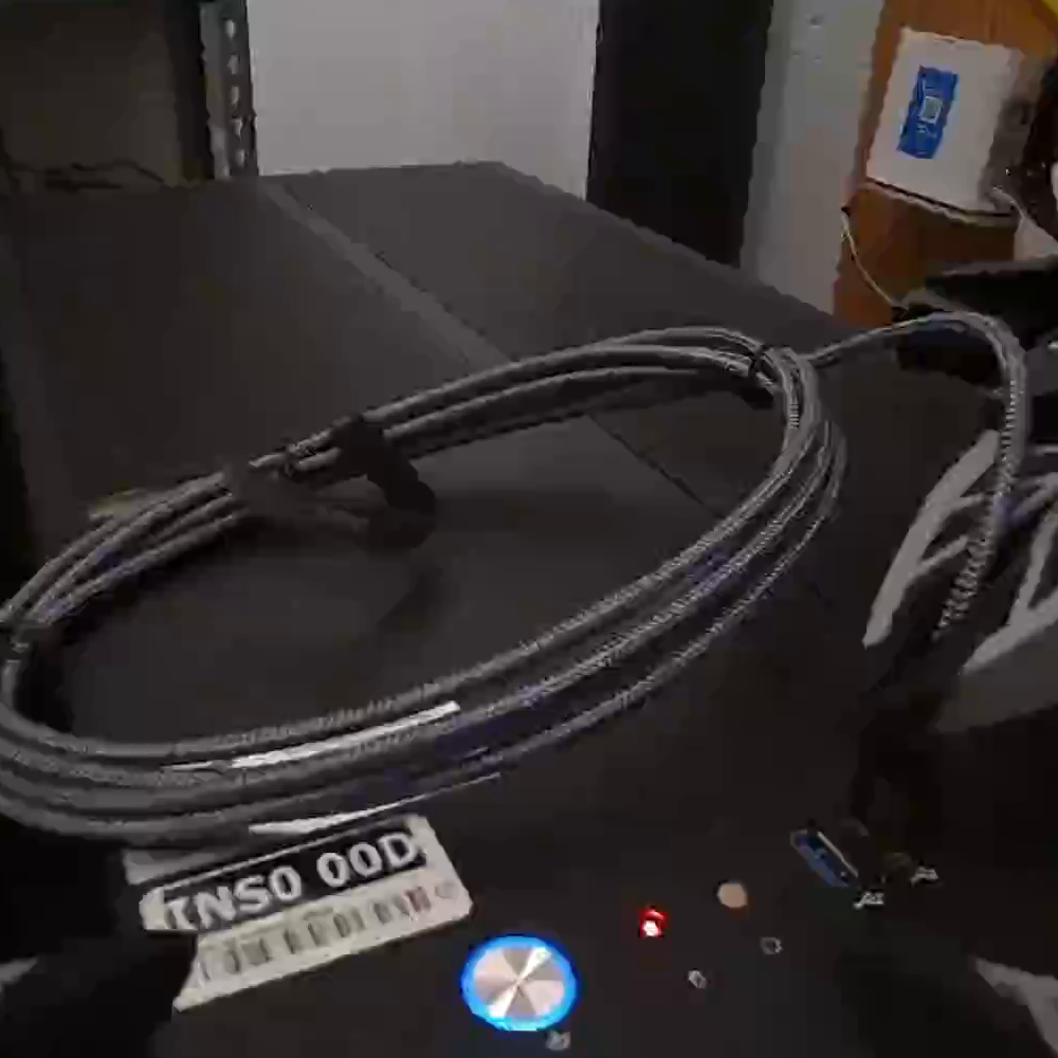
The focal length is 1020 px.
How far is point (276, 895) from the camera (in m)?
0.171
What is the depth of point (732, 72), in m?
1.544
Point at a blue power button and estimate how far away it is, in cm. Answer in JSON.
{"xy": [514, 979], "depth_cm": 16.0}
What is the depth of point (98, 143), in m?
1.439
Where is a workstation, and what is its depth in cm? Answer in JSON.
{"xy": [468, 803], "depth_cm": 19.1}
